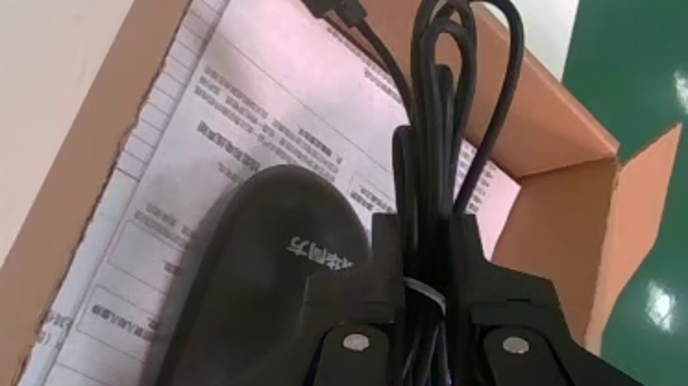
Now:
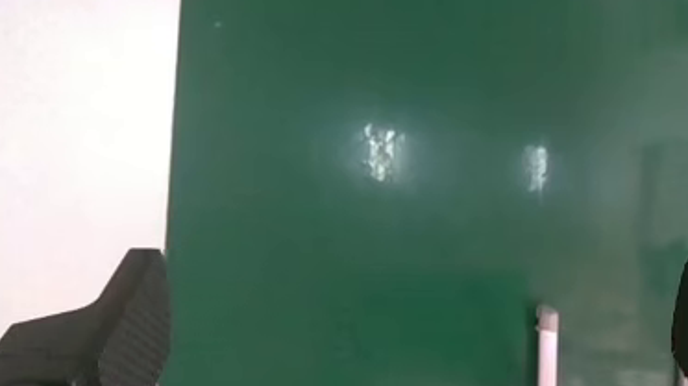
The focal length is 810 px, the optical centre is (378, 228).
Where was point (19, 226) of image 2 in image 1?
out of view
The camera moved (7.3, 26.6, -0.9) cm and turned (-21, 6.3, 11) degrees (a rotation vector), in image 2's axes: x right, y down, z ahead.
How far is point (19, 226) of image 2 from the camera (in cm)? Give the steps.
In image 1: out of view, so can't triangulate
Depth ≈ 28.0 cm
